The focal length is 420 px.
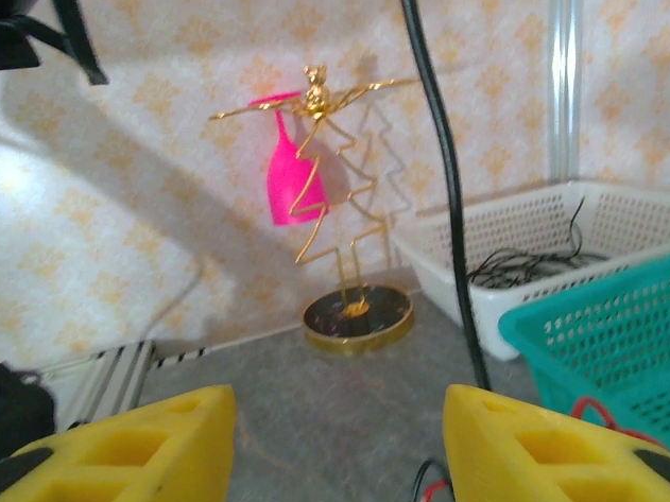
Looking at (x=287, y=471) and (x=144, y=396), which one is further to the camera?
(x=144, y=396)

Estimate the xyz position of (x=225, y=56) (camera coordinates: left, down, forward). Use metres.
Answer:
(0.147, -0.262, 0.556)

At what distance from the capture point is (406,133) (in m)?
0.644

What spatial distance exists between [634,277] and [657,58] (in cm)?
35.3

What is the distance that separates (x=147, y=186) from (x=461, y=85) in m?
0.494

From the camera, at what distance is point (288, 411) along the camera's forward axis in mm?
437

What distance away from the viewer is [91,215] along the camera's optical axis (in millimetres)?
578

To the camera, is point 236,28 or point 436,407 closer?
point 436,407

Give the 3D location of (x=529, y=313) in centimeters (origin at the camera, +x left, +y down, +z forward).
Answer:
(-16.1, 5.2, 34.1)

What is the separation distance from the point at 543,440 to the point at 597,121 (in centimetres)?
71.9

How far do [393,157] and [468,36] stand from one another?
212 millimetres

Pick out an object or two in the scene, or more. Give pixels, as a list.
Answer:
- taut black cable (456, 210)

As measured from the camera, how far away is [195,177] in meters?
0.594

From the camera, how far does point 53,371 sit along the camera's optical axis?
0.602 meters

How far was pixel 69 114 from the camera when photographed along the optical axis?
53.4 centimetres

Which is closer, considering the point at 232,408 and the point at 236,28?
the point at 232,408

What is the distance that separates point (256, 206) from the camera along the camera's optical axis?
62.5 centimetres

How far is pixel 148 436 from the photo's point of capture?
0.071m
